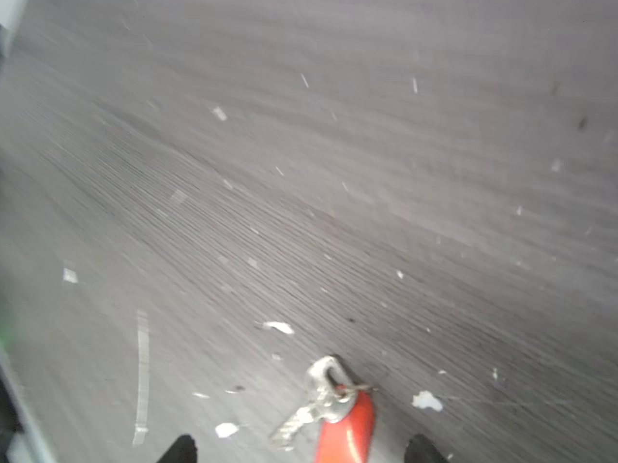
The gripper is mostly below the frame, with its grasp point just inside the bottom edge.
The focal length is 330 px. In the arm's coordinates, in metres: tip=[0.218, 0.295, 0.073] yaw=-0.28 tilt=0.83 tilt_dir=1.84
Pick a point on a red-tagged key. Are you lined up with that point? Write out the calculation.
Red-tagged key: pixel (344, 450)
Spot straight below the gripper: (361, 415)
Gap right in the picture ≈ -0.008 m
Gap up in the picture ≈ -0.014 m
Picture right, in the arm's axes = (cos(yaw), sin(yaw)) = (cos(-0.28), sin(-0.28)) = (0.961, -0.276)
Picture up, in the arm's axes = (-sin(yaw), cos(yaw)) = (0.276, 0.961)
Move = gap right * picture right + gap up * picture up = -0.008 * (0.961, -0.276) + (-0.014) * (0.276, 0.961) = (-0.012, -0.011) m
Goal = tip + move = (0.218, 0.295) + (-0.012, -0.011) = (0.206, 0.284) m
Length of the move = sqrt((-0.012)^2 + (-0.011)^2) = 0.016 m
Lined up (within 0.02 m)? 0.016 < 0.02, so yes
